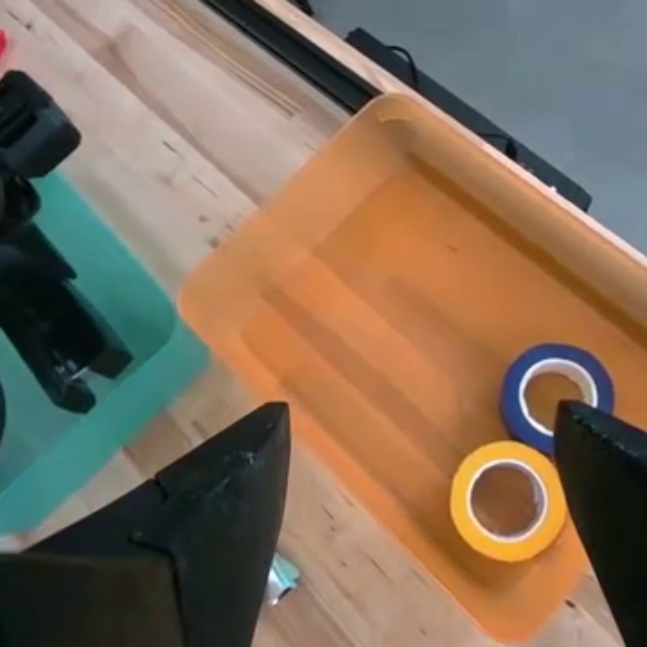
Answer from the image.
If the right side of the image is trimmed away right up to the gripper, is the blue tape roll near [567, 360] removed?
Yes
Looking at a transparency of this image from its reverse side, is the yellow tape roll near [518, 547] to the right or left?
Left
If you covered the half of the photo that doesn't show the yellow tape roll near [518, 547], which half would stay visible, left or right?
Right
